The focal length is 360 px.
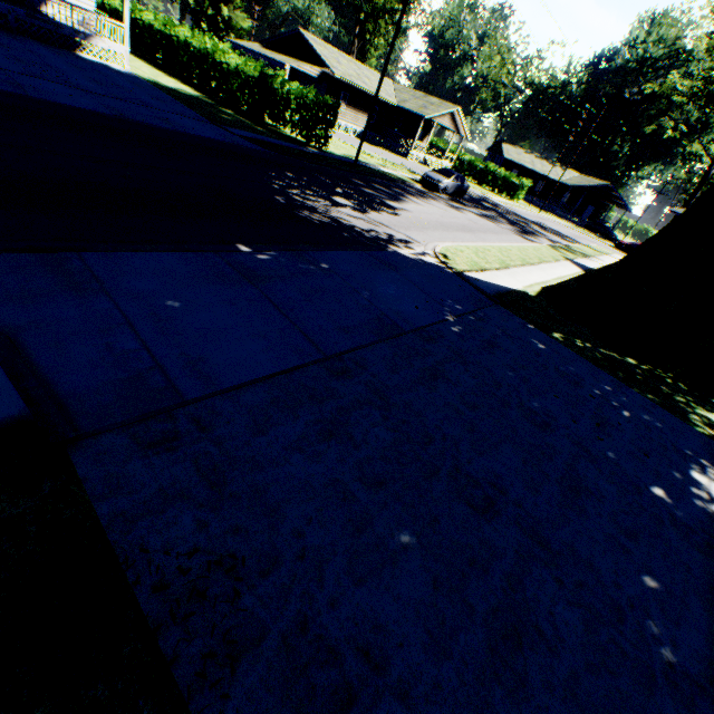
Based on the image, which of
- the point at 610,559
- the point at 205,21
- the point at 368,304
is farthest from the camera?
the point at 205,21

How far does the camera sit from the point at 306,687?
234cm

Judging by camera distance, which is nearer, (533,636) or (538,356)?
(533,636)

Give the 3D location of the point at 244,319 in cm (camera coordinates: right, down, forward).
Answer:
(-165, -55, 527)

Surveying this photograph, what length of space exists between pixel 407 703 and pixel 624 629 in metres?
2.49

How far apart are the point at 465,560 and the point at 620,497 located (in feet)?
10.5

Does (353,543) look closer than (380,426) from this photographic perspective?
Yes

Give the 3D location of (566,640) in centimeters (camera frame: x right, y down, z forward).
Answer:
(187, 254, 319)

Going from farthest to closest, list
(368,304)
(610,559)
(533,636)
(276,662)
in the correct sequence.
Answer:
(368,304), (610,559), (533,636), (276,662)

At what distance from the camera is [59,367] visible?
355cm

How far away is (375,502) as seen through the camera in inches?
143

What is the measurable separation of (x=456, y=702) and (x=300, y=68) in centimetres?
4110

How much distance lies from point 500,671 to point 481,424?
9.87 ft

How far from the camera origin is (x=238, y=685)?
7.35 feet

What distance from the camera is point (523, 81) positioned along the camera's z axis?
60.4 meters

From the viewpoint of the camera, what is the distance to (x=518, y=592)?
134 inches

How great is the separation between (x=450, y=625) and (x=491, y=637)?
0.38 m

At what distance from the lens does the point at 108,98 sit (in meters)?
13.5

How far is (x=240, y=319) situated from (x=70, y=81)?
16.0m

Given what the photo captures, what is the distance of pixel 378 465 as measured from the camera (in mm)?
4027

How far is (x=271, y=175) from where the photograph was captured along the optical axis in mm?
12891

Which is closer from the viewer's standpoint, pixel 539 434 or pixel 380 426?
pixel 380 426

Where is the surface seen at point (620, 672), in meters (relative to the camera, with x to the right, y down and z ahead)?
(2.32, 2.77, 3.14)
